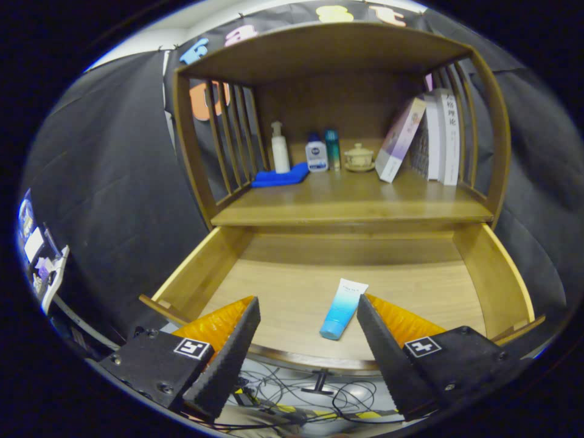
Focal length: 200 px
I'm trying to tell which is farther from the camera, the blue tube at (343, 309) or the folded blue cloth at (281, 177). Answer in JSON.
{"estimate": "folded blue cloth"}
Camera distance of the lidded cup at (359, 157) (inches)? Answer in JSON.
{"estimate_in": 18.6}
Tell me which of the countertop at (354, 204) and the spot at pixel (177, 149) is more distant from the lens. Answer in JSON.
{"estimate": "spot at pixel (177, 149)"}
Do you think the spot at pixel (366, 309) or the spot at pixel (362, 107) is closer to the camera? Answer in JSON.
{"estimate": "spot at pixel (366, 309)"}
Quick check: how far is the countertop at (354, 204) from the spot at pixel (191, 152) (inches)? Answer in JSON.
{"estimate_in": 12.5}
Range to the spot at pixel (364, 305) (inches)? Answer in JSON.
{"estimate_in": 4.8}
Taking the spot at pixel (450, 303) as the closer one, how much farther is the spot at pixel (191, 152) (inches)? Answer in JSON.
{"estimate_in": 4.4}
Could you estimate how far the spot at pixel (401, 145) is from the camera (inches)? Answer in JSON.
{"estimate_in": 13.4}
